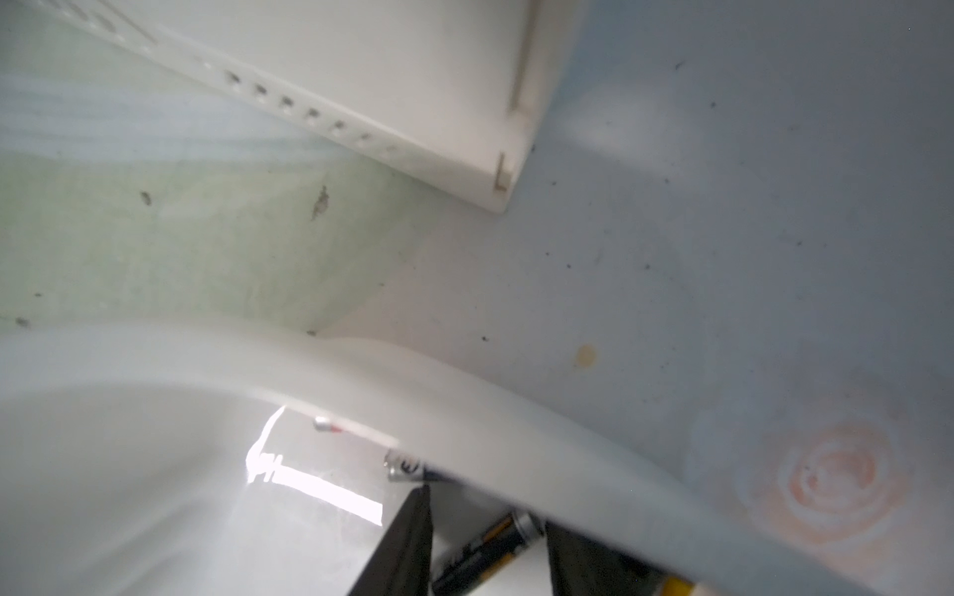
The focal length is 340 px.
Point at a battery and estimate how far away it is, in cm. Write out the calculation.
Pixel: (468, 567)
Endpoints: (474, 539), (497, 571)
Size in the image = √((497 − 474)² + (571 − 539)²) = 39 px
Real size ≈ 1.1 cm
Depth = focal length × real size / size in the image = 340 × 1.1 / 39 = 9.6 cm
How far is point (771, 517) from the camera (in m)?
0.101
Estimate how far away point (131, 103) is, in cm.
9.0
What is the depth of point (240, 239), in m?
0.093
